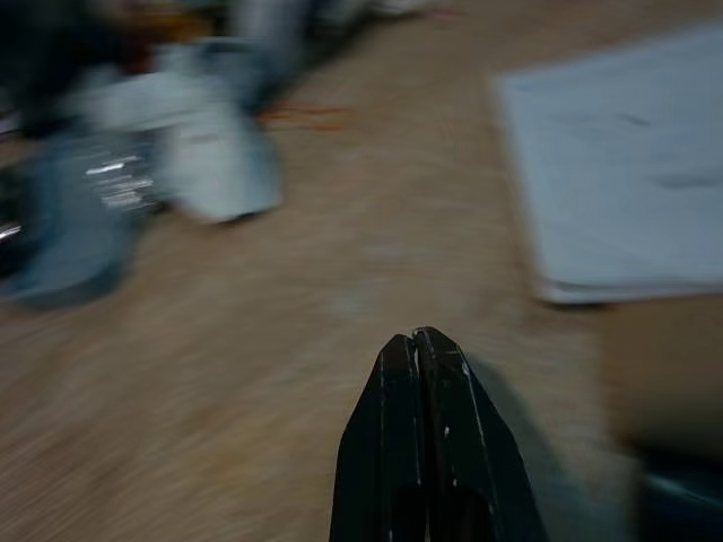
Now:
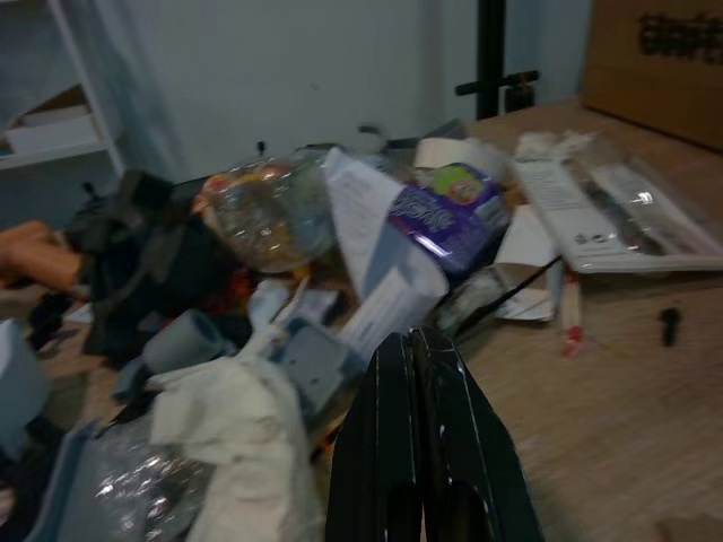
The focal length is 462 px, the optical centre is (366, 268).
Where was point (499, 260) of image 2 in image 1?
out of view
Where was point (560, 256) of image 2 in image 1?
out of view
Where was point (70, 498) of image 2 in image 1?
[37, 185]
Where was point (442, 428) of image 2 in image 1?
on the gripper
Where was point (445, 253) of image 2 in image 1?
out of view
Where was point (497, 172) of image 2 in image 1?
out of view
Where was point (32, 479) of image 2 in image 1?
out of view
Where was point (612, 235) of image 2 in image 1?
out of view
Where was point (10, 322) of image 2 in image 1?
out of view
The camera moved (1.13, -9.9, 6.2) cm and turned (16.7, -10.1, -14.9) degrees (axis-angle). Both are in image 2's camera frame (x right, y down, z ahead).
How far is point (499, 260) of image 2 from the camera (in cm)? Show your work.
Same point in image 1: out of view, so can't triangulate
Depth ≈ 27.4 cm
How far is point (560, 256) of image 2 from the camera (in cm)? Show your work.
Same point in image 1: out of view, so can't triangulate
Depth ≈ 27.0 cm
